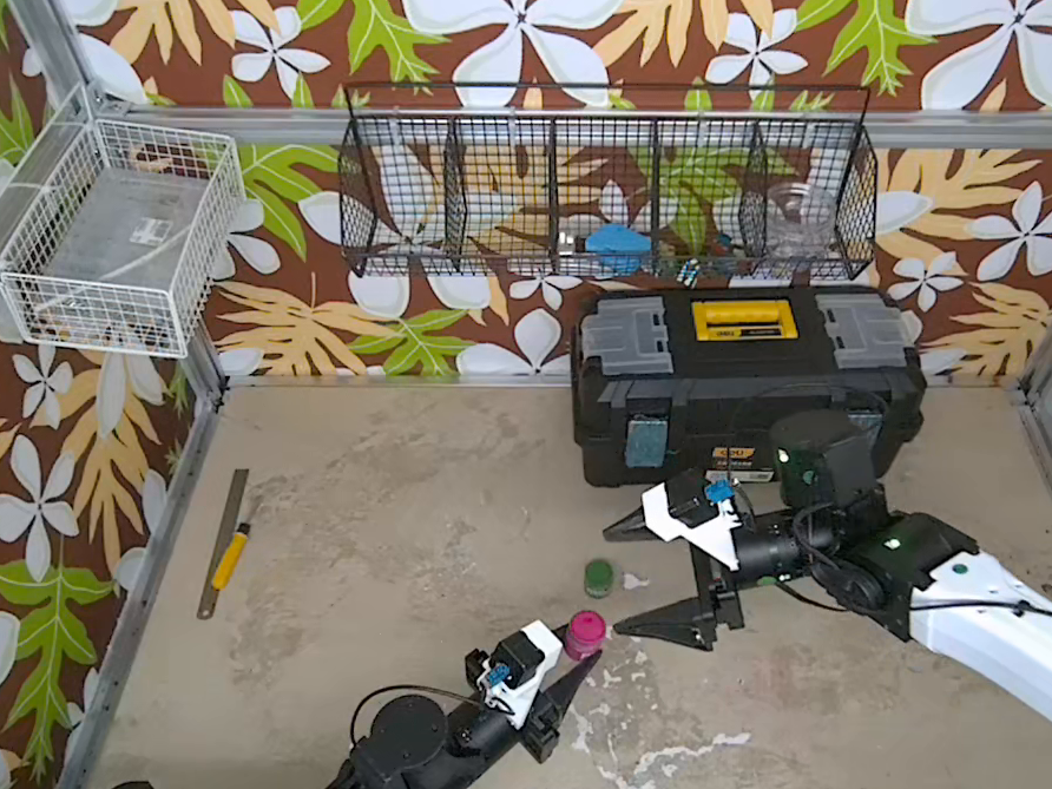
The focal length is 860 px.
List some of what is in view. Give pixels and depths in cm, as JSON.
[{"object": "blue object in basket", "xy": [624, 249], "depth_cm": 95.9}, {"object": "black wire basket", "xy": [559, 182], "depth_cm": 99.1}, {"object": "yellow handled metal file", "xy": [236, 537], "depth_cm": 105.6}]
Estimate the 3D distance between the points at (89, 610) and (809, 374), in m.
0.862
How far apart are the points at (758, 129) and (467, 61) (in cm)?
31.8
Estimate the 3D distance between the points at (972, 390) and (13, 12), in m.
1.246
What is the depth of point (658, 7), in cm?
86.1
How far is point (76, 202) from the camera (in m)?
0.888
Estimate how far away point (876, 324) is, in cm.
105.9
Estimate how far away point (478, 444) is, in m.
1.171
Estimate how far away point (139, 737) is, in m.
0.915
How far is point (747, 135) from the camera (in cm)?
94.0
